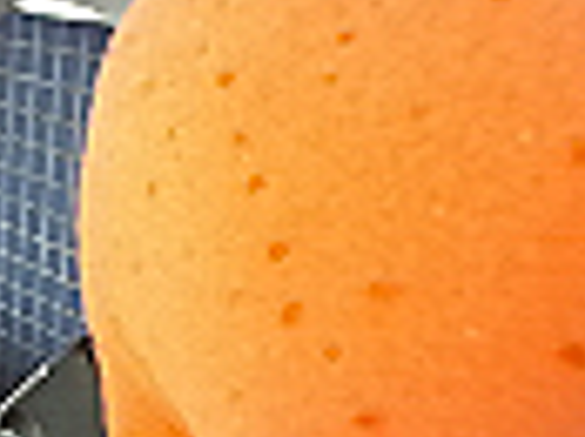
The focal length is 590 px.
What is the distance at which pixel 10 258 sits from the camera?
3.267ft

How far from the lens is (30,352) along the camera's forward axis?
3.303ft

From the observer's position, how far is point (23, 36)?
0.910 metres

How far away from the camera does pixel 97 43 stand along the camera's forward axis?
84.5 cm

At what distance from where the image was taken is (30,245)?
96.8cm

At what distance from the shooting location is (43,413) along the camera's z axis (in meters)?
0.605

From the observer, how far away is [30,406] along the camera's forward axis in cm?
61.7

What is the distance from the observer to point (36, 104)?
3.016ft
